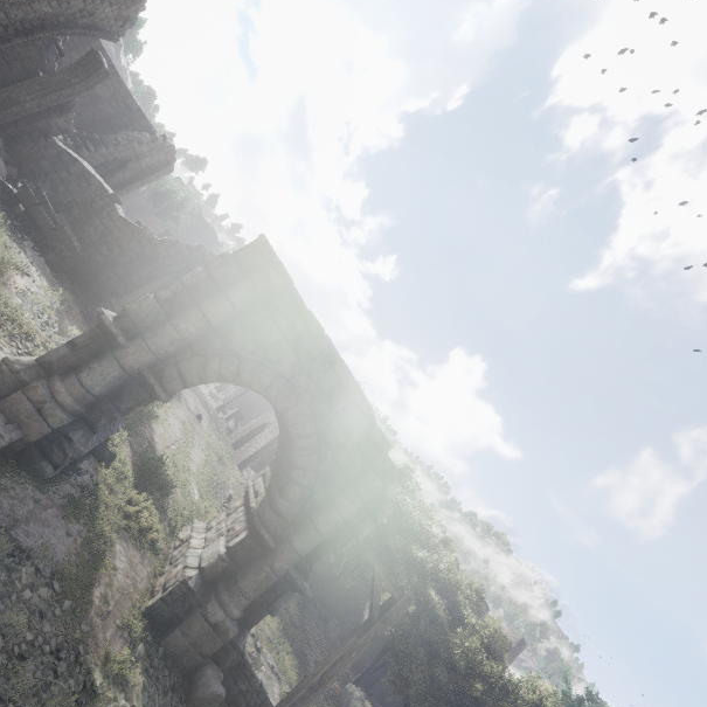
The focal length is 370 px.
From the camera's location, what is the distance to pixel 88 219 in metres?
16.4

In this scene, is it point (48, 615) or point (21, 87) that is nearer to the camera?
point (48, 615)

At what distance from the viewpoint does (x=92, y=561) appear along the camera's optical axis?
7249 mm

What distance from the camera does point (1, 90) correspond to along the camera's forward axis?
14.4 meters

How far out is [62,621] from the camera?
19.7 ft

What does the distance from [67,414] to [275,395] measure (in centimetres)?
402

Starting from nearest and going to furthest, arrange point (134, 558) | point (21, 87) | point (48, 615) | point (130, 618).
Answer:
point (48, 615), point (130, 618), point (134, 558), point (21, 87)

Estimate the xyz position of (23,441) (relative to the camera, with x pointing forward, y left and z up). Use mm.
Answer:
(6896, 6082, -1606)

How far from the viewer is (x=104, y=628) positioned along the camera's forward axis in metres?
6.67

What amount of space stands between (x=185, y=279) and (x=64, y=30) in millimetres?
11862

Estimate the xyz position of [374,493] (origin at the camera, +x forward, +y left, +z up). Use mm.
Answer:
(9445, -501, -3513)

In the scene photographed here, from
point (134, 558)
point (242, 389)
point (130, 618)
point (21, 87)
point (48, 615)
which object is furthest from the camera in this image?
point (242, 389)

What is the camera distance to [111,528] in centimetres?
824

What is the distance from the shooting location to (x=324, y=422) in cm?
928

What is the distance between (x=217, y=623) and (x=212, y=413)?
2843 cm

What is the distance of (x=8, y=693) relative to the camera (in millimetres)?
4552

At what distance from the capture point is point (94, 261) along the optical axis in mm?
16644

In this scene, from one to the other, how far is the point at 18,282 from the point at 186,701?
11.2 metres

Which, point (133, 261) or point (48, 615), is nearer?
point (48, 615)

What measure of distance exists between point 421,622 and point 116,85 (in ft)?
119

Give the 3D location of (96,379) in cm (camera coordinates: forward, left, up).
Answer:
(740, 511, -50)

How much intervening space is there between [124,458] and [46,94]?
15.3 meters
